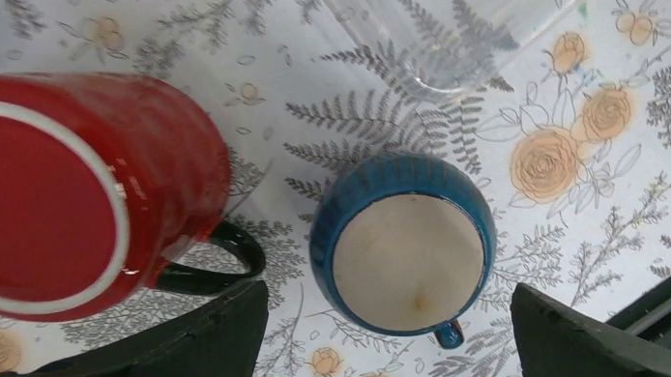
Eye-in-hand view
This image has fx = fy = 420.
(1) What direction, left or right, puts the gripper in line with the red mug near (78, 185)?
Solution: left
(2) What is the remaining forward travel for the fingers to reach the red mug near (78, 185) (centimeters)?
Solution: 1.2 cm
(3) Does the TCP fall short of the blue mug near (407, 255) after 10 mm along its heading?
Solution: yes
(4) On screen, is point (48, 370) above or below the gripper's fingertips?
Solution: below
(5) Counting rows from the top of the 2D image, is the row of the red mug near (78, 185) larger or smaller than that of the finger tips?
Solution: smaller
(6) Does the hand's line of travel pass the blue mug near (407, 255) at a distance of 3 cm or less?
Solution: yes
